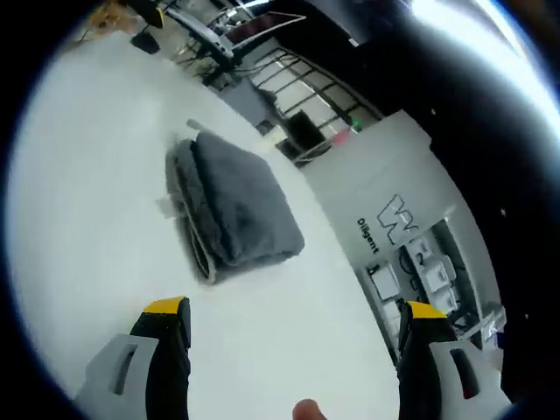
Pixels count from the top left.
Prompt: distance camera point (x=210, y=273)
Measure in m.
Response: It's about 0.152 meters away.

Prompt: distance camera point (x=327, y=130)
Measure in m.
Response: It's about 3.392 meters away.

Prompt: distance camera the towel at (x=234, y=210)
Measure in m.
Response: It's about 0.170 meters away.

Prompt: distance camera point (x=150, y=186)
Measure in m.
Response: It's about 0.149 meters away.

